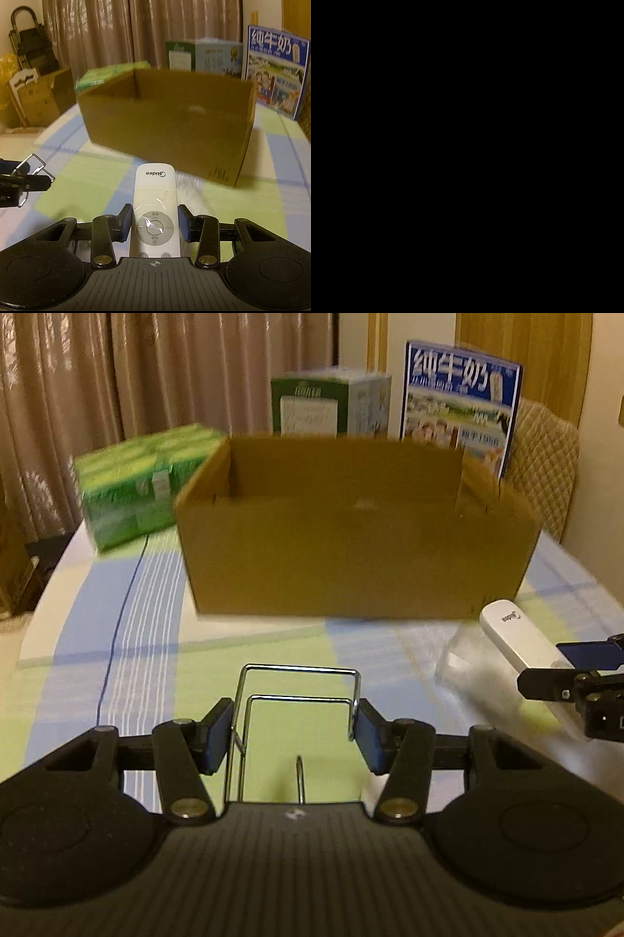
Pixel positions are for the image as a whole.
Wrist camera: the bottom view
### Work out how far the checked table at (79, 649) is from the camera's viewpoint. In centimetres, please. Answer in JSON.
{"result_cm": 31.8}

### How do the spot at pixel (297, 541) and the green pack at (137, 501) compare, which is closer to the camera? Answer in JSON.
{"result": "spot at pixel (297, 541)"}

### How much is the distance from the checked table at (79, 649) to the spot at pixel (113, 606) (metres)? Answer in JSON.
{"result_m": 0.071}

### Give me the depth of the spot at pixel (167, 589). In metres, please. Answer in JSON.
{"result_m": 0.391}

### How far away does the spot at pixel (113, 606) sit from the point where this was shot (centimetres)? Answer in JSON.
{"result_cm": 36.8}

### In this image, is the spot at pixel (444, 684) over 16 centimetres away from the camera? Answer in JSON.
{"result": true}

